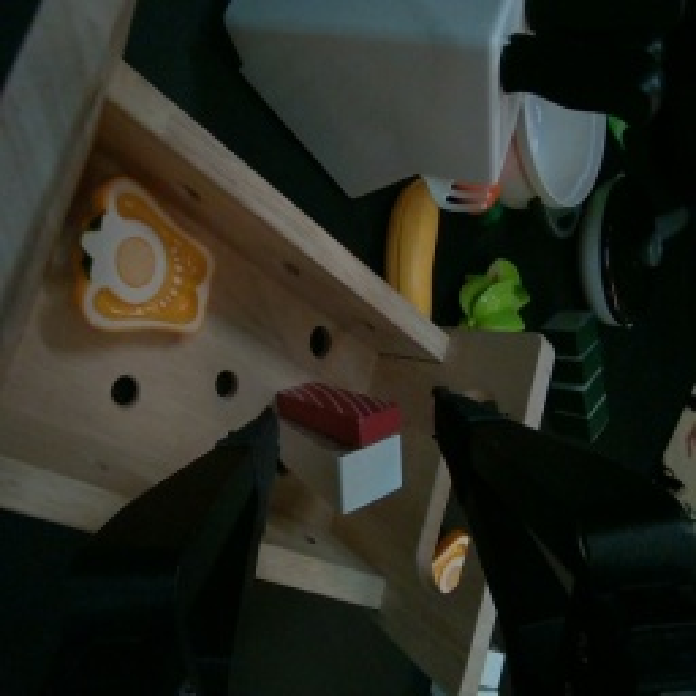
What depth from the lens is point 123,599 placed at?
6.9 centimetres

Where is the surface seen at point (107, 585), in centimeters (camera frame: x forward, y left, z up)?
(6.9, 4.0, -2.9)

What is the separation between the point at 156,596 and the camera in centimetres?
6.9

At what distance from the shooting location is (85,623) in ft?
0.224

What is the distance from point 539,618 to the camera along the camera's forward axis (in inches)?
3.98

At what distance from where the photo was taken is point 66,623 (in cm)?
6.8

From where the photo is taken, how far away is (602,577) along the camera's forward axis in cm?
7.1

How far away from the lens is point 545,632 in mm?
100

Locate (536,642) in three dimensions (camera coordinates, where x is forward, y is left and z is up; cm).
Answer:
(9.9, -4.4, -5.2)

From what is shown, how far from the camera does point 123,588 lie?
69 millimetres

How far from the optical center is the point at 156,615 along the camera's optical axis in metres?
0.069
